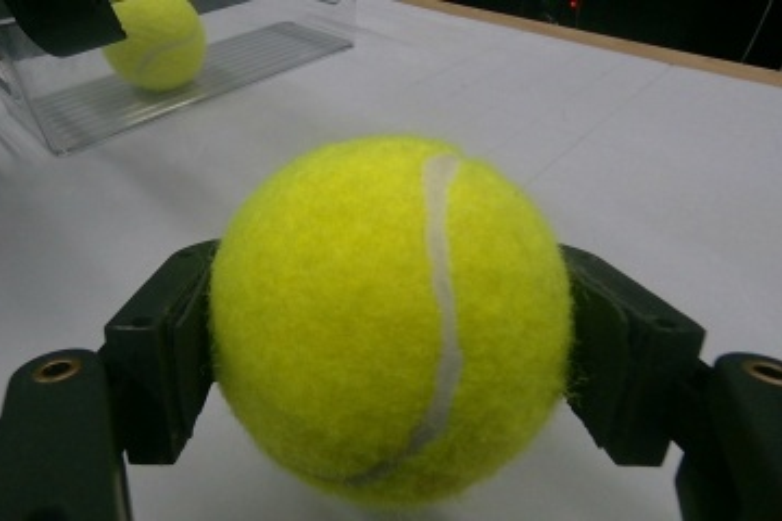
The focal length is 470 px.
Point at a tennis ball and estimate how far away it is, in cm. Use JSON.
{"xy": [389, 298], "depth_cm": 5.4}
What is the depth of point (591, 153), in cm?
25.8
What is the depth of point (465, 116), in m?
0.294
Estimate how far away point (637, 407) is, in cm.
6.3
